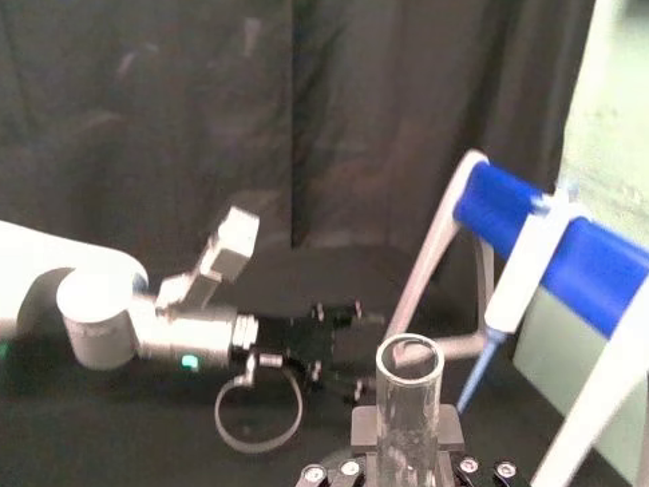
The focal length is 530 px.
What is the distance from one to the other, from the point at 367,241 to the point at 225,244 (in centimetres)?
61.2

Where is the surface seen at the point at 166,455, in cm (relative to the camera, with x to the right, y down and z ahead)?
(-15.1, 20.4, 51.1)

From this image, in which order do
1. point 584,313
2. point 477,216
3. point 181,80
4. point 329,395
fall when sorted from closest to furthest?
1. point 584,313
2. point 477,216
3. point 329,395
4. point 181,80

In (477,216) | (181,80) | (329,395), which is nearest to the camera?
(477,216)

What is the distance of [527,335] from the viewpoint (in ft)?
3.54

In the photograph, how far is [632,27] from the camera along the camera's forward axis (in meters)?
0.77

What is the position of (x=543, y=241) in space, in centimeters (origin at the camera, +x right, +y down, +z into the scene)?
(18.1, -0.2, 42.2)

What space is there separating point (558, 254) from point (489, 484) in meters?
0.33

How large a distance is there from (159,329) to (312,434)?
19.3 centimetres

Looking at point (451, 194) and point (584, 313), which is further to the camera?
point (451, 194)

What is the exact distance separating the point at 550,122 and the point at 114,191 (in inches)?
28.25

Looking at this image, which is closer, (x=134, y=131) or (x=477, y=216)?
(x=477, y=216)

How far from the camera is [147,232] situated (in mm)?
877

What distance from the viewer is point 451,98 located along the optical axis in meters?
0.88

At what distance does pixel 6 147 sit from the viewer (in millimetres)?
774

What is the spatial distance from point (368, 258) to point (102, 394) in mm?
489

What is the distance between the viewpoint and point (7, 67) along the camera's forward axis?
0.73 m

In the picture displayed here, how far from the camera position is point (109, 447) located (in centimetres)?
51.7

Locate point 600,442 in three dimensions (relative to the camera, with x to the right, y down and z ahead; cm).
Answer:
(50.3, 36.3, 91.4)

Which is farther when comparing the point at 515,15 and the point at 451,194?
the point at 515,15

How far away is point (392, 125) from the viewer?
2.919 ft

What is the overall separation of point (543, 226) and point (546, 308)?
66.3cm

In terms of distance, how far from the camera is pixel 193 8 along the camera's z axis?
746mm
